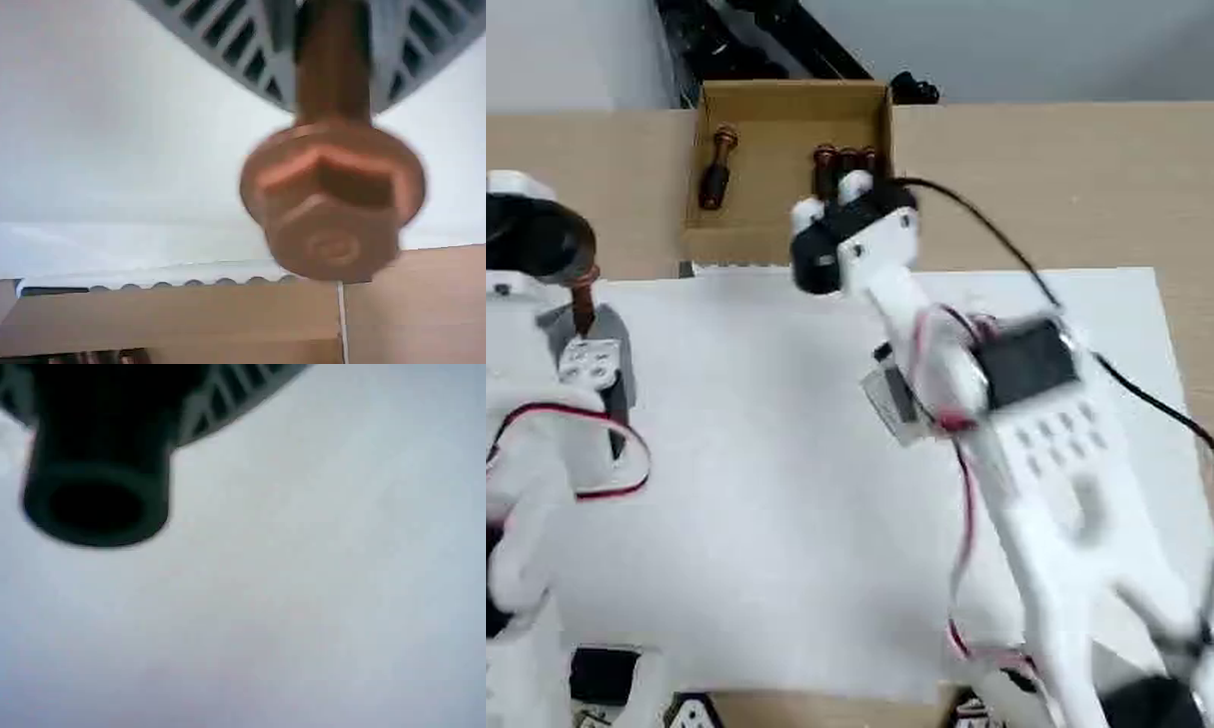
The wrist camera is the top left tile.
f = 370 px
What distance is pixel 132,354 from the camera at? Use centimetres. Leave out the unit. 27.0
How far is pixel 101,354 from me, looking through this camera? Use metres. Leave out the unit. 0.268
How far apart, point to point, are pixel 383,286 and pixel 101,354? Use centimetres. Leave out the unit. 22.3
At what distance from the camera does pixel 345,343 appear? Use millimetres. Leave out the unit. 288
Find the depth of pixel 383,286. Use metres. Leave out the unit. 0.307
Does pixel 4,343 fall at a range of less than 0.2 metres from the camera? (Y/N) N.
